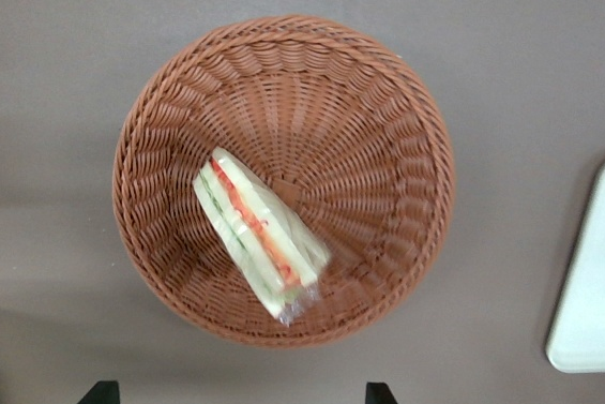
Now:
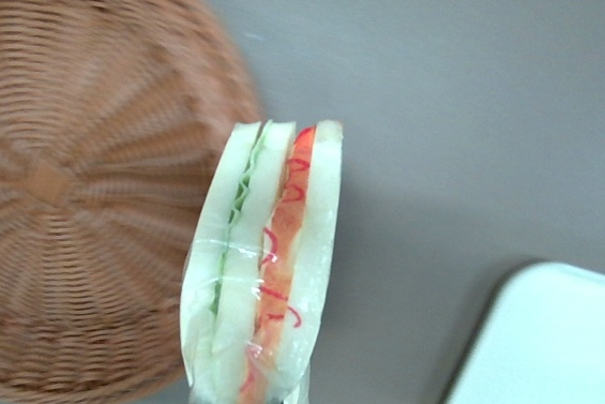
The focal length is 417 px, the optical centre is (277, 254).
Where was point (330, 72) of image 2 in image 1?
[455, 64]
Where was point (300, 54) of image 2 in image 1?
[433, 58]
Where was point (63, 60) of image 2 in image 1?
[280, 112]
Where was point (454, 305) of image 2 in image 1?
[566, 197]
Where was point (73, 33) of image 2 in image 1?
[284, 92]
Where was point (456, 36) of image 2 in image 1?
[541, 12]
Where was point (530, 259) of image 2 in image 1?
out of view
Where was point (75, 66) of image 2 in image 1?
[288, 114]
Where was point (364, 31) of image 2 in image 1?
[475, 29]
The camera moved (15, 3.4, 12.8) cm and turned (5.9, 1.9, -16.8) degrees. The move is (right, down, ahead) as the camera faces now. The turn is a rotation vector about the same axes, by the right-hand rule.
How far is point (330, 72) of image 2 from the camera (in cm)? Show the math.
Match in image 1: (455, 64)
Lens distortion: small
With the camera's turn undone = (455, 64) rotated by (-5.9, -1.9, 16.8) degrees = (472, 169)
Disparity in x = 472 - 330 = 142 px
Pixels from centre = 472 - 277 = 195 px
Depth = (focal length · move right - pixels from centre · move ahead) / disparity = (417 · 15 - 195 · 12.8) / 142 = (6255 - 2496) / 142 = 3759 / 142 = 26.5 cm
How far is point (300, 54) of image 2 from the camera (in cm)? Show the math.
Match in image 1: (433, 58)
Lens distortion: small
With the camera's turn undone = (433, 58) rotated by (-5.9, -1.9, 16.8) degrees = (454, 158)
Disparity in x = 454 - 300 = 154 px
Pixels from centre = 454 - 277 = 177 px
Depth = (focal length · move right - pixels from centre · move ahead) / disparity = (417 · 15 - 177 · 12.8) / 154 = (6255 - 2265.6) / 154 = 3989.4 / 154 = 25.9 cm
